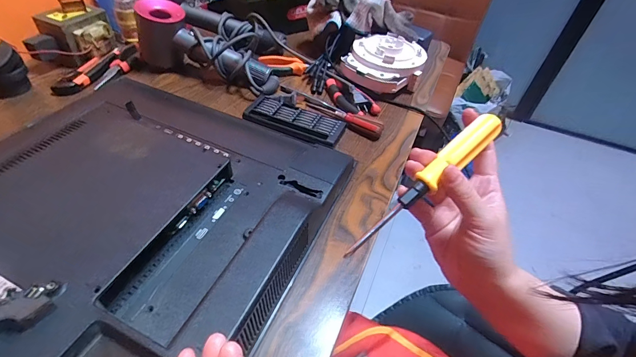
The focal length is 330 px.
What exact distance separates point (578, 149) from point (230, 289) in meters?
1.961

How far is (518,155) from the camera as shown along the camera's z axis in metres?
1.719

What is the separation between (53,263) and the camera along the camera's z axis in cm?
27.1

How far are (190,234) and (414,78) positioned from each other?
1.609 ft

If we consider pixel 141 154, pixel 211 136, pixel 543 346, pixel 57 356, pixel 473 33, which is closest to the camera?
pixel 57 356

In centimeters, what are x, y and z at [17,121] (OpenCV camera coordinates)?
(-44.9, -8.5, 49.7)

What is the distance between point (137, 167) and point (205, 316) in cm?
18.5

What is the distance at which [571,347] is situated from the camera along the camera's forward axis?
0.933ft

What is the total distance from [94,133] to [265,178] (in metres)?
0.199

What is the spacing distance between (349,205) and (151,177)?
233 millimetres

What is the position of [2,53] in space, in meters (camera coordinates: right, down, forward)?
(-0.467, -0.185, 0.491)

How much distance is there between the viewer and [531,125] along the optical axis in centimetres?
171.7

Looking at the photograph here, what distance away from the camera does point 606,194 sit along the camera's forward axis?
1.568 meters

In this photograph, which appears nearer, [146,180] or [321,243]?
[146,180]

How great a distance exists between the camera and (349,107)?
56.0 cm

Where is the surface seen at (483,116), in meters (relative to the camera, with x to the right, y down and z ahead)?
(0.133, -0.050, 0.267)

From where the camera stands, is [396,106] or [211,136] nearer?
[211,136]

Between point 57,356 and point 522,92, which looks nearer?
point 57,356

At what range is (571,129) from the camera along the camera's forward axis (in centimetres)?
167.0

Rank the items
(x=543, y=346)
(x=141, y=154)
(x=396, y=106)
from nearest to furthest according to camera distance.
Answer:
(x=543, y=346) → (x=141, y=154) → (x=396, y=106)

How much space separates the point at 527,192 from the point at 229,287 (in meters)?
1.803

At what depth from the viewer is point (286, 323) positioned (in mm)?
321

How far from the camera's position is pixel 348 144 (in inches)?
20.47
